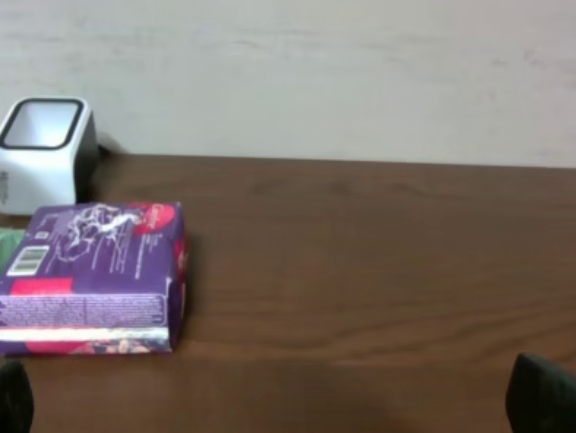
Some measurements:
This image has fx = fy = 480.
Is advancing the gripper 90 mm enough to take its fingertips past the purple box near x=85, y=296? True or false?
false
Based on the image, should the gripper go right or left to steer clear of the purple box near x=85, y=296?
right
